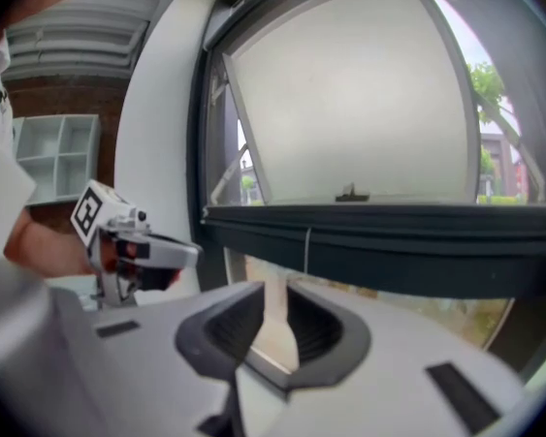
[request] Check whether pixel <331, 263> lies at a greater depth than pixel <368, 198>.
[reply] no
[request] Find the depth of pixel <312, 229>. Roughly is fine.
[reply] 23 centimeters
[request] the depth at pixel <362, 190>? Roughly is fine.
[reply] 44 centimeters
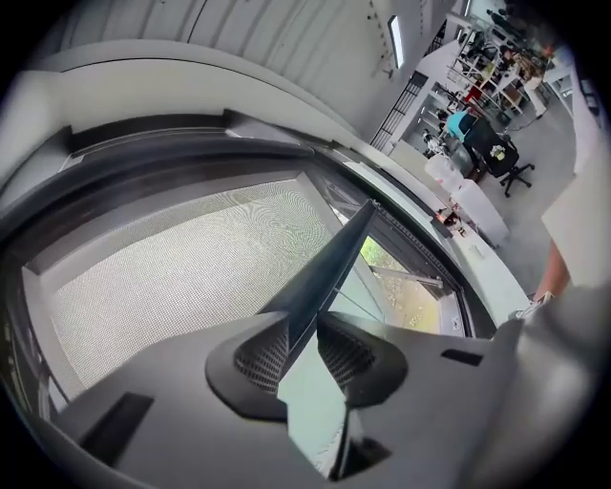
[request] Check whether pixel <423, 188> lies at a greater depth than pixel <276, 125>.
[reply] yes
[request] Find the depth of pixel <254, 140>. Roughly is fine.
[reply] 31 centimeters
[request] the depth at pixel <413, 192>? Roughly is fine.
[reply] 227 centimeters
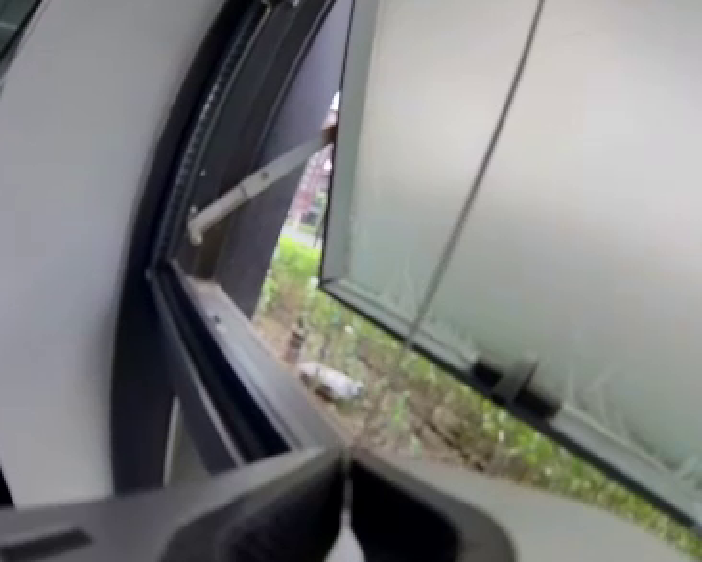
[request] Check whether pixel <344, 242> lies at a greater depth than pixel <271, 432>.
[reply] yes
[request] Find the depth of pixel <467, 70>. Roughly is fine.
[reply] 34 centimeters
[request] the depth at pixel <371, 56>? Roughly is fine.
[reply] 45 centimeters
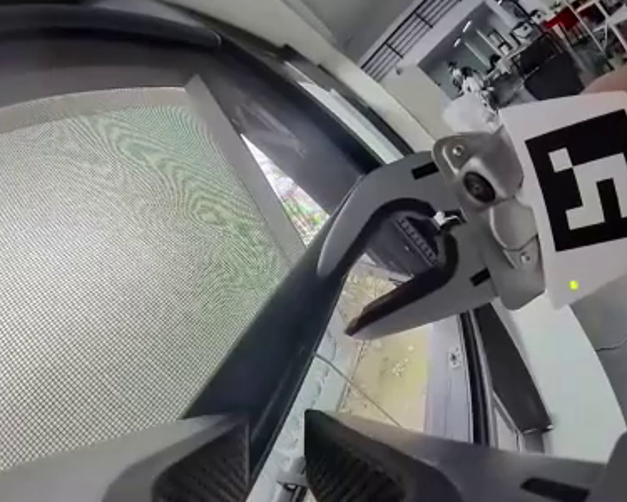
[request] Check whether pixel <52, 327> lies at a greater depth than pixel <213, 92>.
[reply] no
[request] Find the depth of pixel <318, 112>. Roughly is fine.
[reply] 49 centimeters
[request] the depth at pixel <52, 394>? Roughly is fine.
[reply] 15 centimeters
